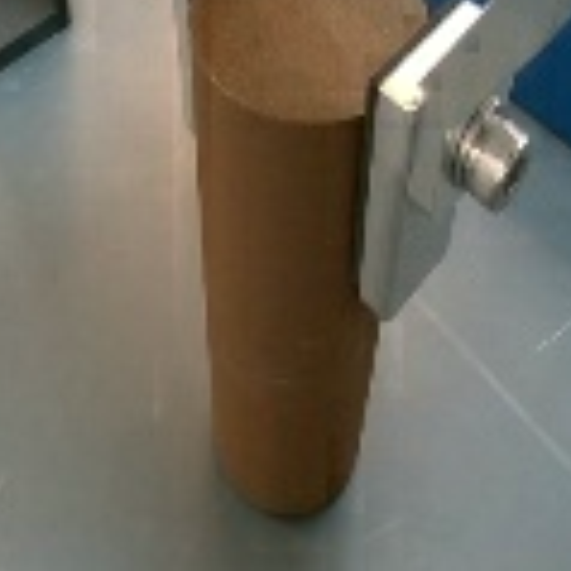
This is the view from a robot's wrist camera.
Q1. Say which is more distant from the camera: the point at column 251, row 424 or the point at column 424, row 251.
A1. point at column 251, row 424

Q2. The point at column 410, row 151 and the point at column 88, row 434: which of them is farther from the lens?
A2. point at column 88, row 434

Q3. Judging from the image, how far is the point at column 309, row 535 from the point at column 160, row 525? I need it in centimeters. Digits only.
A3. 4

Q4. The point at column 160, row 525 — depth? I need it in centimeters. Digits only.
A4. 19

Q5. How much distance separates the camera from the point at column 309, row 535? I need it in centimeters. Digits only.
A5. 19

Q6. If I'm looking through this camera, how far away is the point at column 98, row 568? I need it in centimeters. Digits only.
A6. 18

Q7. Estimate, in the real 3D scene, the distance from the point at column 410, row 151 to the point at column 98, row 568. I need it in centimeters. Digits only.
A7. 12

